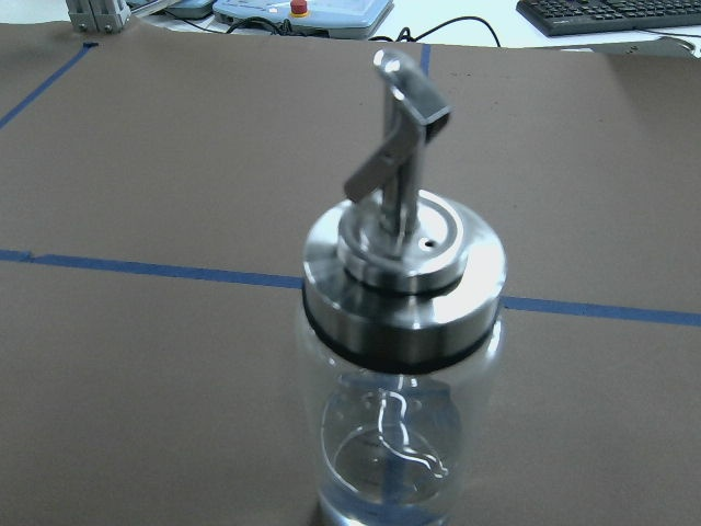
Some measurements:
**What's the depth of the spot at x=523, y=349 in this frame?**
about 30.4cm

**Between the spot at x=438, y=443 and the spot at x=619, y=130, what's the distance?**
about 43.3cm

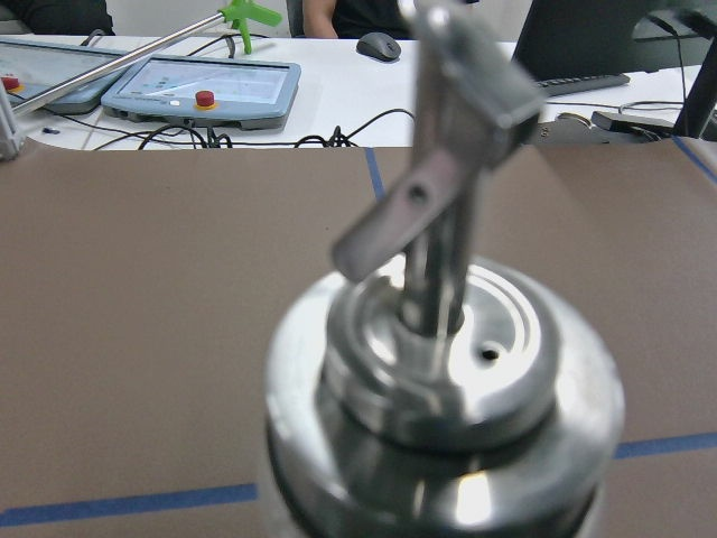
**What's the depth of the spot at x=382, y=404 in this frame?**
about 16.2cm

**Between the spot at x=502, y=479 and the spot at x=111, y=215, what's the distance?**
about 44.0cm

